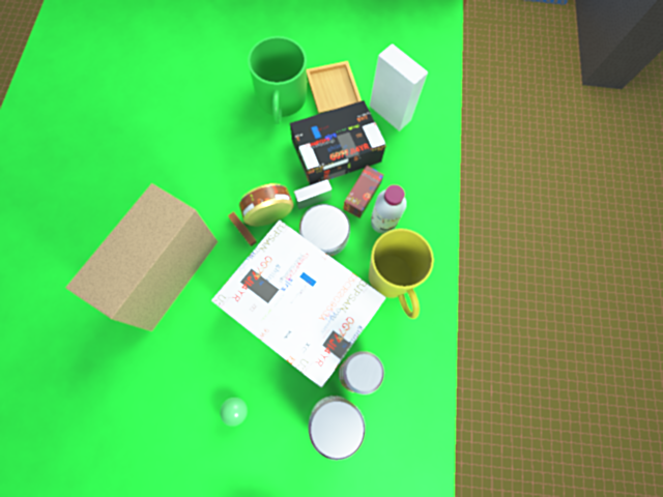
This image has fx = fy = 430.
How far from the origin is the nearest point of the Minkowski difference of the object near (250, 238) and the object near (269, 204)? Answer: about 1.1 cm
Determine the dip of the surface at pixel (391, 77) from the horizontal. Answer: about 90 deg
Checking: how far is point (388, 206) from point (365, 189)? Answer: about 8.7 cm
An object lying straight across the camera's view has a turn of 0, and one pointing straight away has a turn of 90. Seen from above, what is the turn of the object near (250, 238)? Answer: about 52 deg
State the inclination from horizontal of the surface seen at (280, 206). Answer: about 88 deg
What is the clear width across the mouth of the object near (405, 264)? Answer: about 8.4 cm
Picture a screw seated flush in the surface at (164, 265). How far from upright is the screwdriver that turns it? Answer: about 90 deg
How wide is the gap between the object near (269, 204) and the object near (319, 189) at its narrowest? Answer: about 1.0 cm
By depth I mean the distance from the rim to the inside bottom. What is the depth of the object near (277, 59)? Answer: about 9.1 cm
